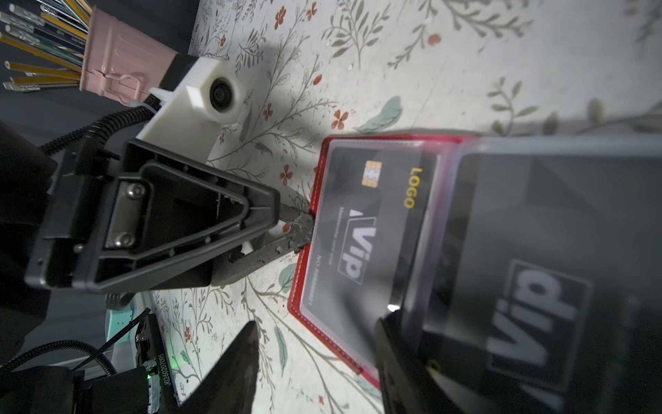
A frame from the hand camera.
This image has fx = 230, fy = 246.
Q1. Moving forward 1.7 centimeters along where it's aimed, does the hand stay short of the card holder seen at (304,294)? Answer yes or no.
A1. Yes

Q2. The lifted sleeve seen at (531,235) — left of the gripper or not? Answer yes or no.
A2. No

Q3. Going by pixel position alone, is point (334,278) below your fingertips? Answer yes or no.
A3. No

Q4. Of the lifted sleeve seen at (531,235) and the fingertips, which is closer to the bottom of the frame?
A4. The fingertips

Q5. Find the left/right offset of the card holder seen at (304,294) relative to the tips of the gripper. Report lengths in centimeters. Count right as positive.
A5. -1.1

